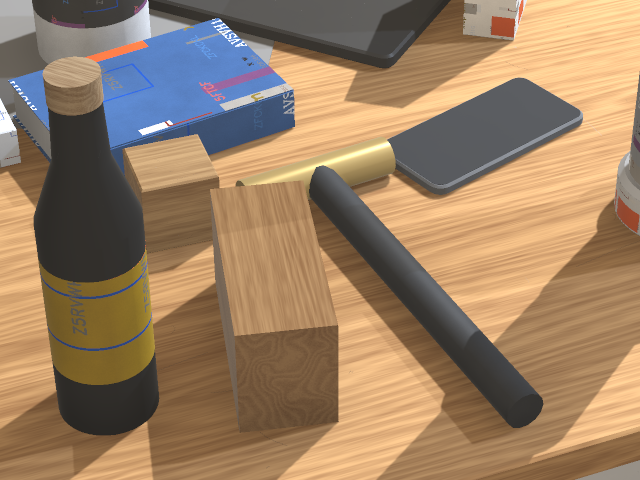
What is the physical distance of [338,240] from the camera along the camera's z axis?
117.5 cm

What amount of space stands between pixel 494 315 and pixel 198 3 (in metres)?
0.424

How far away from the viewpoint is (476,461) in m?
1.010

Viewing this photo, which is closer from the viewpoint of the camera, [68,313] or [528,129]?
[68,313]

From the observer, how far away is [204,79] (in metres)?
1.273

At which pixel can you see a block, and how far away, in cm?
(274, 307), 100.4 cm

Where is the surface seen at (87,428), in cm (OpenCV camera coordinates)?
(-13.6, 11.0, 102.8)

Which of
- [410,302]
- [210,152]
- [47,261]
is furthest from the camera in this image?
[210,152]

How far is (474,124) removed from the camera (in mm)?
1268

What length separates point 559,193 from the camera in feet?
3.984

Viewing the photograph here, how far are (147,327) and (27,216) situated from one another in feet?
0.750

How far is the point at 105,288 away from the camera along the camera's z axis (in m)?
0.964

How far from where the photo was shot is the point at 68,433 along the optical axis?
103.2 cm

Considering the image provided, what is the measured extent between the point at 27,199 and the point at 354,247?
23.5 cm

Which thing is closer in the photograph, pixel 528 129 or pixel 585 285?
pixel 585 285

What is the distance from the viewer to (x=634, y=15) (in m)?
1.403

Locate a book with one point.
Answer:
[175, 92]

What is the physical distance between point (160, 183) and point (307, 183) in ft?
0.357

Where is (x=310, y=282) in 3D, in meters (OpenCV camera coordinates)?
(-0.005, 0.025, 1.022)
